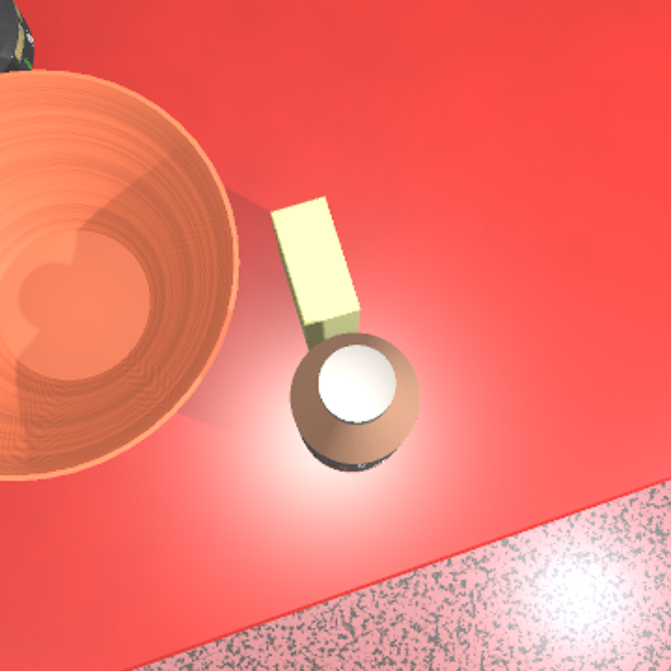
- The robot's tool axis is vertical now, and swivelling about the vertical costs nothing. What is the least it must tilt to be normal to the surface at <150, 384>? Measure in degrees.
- 54 deg
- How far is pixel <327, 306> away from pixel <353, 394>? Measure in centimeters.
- 7.6 cm
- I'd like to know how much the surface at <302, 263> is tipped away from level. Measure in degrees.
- 0 deg
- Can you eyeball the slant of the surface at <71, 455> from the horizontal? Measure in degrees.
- 59 deg
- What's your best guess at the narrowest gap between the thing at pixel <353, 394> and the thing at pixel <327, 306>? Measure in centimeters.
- 1.2 cm
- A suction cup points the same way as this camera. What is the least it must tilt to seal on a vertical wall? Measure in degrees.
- 79 deg
